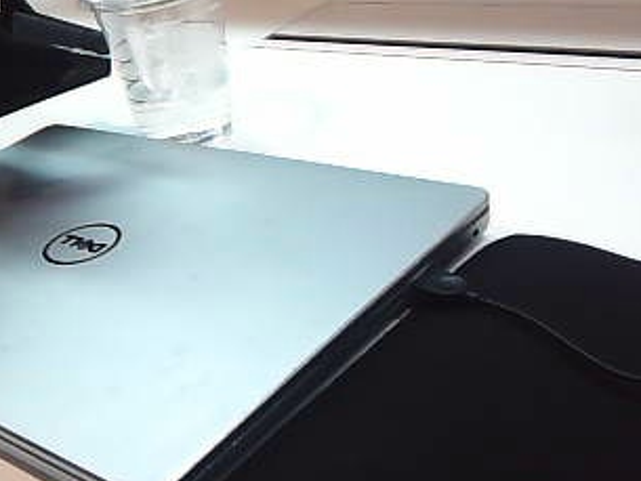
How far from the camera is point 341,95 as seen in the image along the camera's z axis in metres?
0.640

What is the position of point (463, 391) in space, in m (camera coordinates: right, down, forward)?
(0.050, 0.053, 0.344)

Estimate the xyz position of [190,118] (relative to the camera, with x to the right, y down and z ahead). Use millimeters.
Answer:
(-80, -75, 584)

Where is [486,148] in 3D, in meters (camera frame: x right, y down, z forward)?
(0.088, -0.049, 0.533)

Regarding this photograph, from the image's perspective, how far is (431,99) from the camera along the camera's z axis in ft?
1.997

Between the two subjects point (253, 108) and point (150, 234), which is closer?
point (150, 234)

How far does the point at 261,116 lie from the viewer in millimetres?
633

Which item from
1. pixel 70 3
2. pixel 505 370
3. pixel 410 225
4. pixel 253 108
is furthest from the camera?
pixel 70 3

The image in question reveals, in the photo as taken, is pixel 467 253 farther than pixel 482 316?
Yes

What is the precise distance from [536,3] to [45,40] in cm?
37.8

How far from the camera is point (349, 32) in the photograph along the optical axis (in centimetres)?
75.9

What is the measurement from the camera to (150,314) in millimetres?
394

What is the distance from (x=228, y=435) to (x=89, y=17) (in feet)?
2.394

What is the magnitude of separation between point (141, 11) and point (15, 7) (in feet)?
0.285

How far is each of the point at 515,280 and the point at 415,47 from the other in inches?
13.36

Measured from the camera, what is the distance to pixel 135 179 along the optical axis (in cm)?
51.9

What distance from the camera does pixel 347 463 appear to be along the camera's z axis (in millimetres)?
318

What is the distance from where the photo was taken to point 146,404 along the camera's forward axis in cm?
33.9

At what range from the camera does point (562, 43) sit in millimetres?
656

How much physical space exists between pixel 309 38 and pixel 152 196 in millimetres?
312

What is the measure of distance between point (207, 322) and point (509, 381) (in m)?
0.118

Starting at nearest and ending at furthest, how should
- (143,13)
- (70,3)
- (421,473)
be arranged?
(421,473) < (143,13) < (70,3)

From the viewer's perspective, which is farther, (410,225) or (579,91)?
(579,91)
